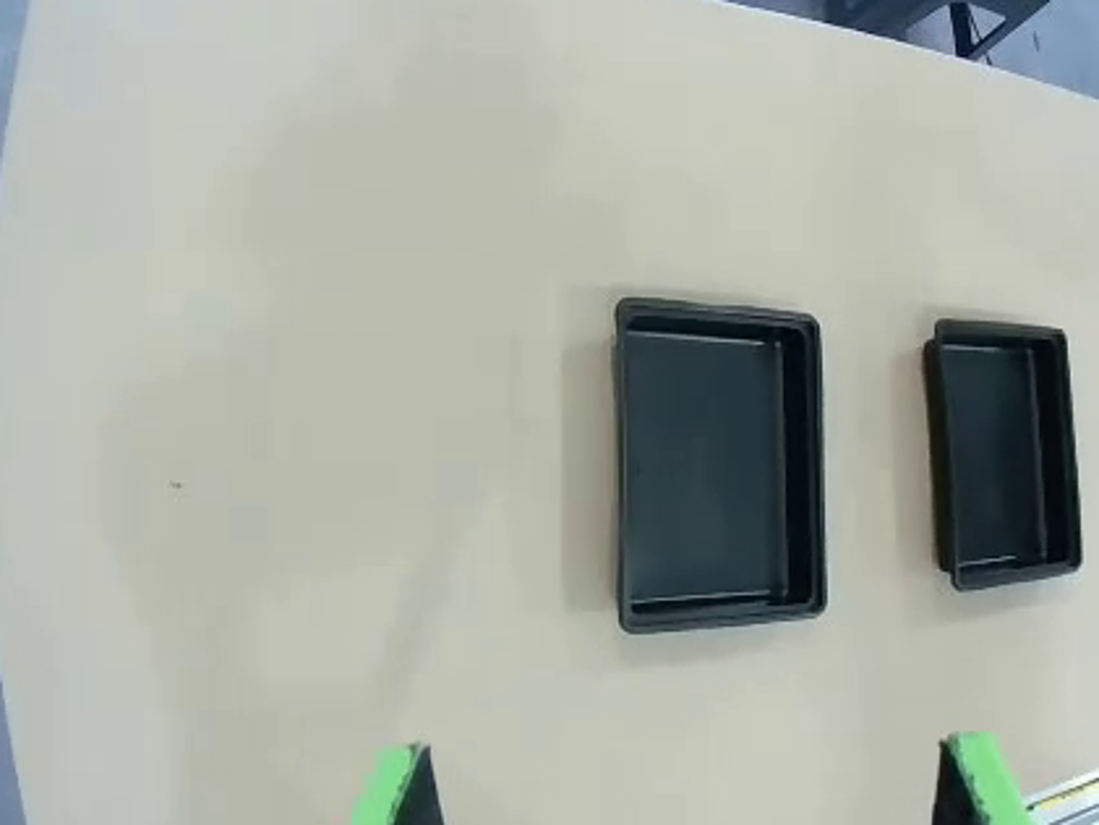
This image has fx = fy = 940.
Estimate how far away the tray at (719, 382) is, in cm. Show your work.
Actual span ≈ 18.9 cm
Edge pixels: (716, 310), (722, 626)
Apparent span = sqrt((722 - 716)^2 + (626 - 310)^2) = 316 px
Distance from the camera = focal length * actual span / apparent span = 940 * 18.9 / 316 = 56.2 cm
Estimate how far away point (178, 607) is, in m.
0.443
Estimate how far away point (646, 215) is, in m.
0.567
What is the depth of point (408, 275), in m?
0.502
